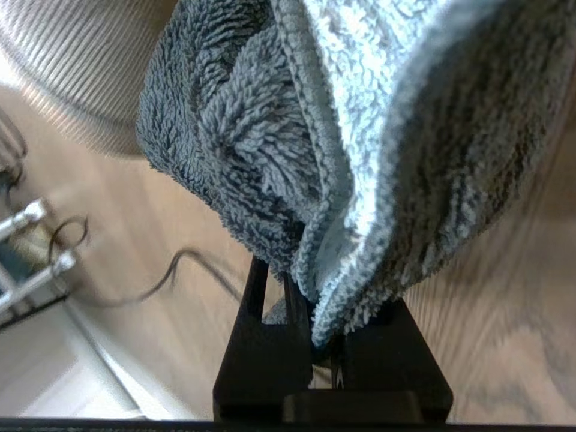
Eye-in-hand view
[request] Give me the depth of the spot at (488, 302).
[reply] 225 mm.
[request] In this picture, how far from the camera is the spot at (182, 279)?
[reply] 539 mm.
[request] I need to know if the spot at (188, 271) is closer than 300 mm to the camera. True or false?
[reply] False.
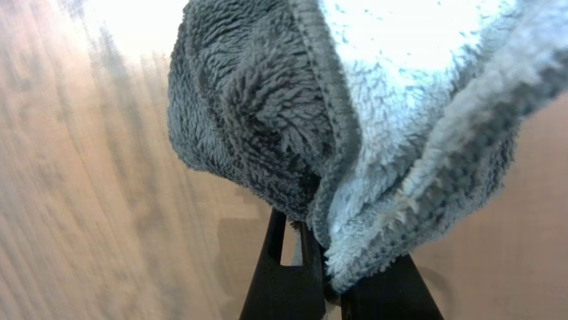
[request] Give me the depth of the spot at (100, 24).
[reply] 190 mm.
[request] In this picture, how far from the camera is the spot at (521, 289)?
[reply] 191 mm.
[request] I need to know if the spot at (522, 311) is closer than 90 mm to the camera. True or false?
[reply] False.
